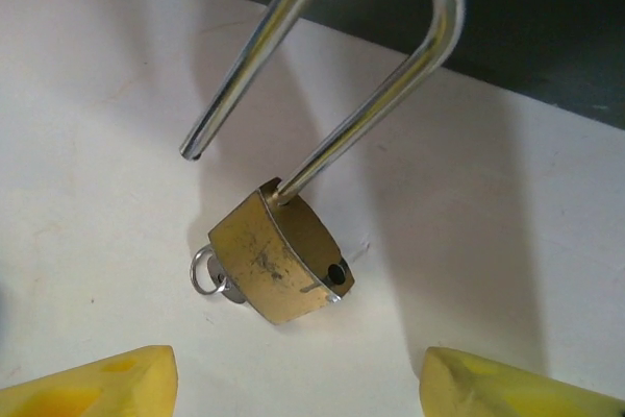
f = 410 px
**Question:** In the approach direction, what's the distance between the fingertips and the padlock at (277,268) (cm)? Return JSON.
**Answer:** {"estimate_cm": 0.7}

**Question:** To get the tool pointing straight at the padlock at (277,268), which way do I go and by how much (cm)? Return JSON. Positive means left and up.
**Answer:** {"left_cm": 0.5, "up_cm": 2.3}

